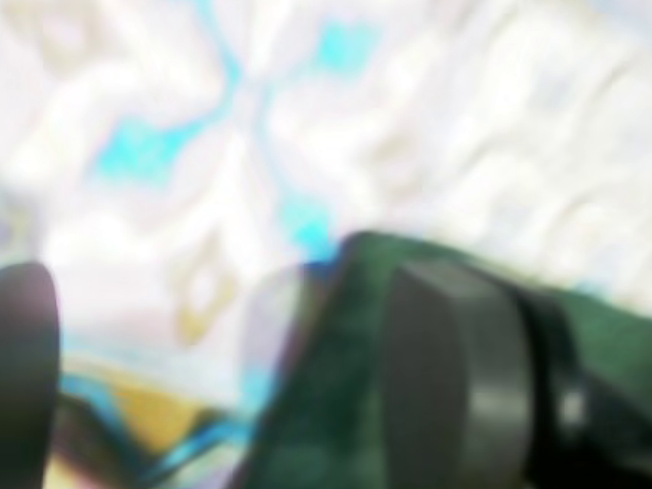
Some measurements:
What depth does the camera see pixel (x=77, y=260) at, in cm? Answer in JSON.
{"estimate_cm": 12.4}
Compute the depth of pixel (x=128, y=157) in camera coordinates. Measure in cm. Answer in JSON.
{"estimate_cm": 12.8}
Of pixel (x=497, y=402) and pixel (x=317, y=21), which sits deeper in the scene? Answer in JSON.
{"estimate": "pixel (x=317, y=21)"}
